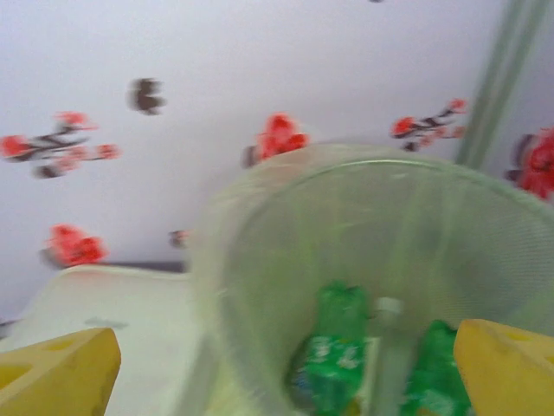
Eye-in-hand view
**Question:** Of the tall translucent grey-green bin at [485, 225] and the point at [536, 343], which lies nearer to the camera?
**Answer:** The point at [536, 343]

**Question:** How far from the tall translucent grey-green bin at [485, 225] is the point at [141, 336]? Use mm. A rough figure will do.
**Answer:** Approximately 403 millimetres

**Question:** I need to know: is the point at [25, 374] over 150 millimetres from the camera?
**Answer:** No

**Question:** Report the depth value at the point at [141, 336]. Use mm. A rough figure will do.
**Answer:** Approximately 418 millimetres

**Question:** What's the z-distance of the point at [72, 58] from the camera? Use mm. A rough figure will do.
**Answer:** Approximately 330 millimetres

